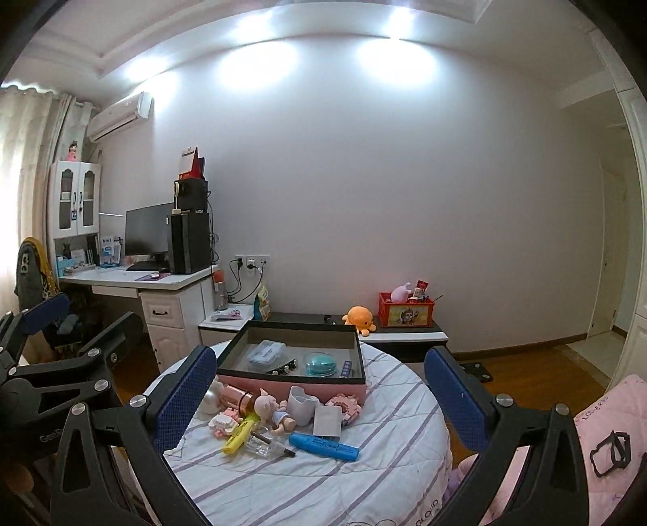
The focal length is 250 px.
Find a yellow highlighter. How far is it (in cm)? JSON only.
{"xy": [239, 436], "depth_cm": 28.9}
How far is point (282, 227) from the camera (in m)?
1.589
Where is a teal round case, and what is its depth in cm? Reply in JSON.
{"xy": [320, 364], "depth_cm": 47.9}
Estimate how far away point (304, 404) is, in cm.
34.3
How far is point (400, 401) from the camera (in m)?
0.393
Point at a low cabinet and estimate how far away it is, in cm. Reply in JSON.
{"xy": [404, 336], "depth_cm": 132.4}
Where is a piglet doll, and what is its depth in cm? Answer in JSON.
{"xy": [275, 412], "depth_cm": 34.2}
